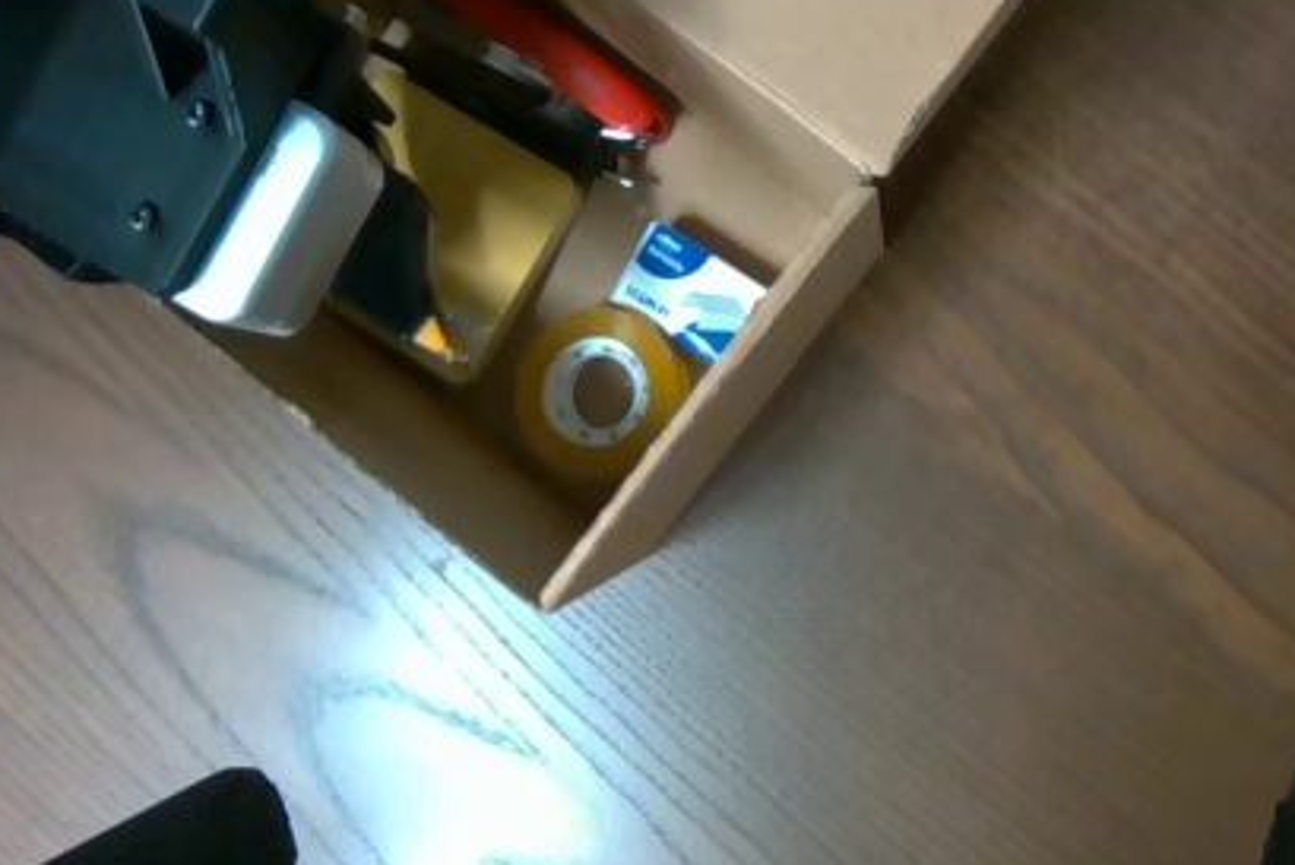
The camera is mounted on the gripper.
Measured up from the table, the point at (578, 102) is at 0.023 m.
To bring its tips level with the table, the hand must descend 0.253 m.
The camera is 0.345 m above the table.
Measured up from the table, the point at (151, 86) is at 0.183 m.
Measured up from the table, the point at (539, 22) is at 0.022 m.
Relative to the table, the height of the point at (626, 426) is 0.016 m.
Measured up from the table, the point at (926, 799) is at 0.000 m.
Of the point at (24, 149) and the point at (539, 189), the point at (539, 189) is lower.
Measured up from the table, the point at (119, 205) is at 0.183 m.
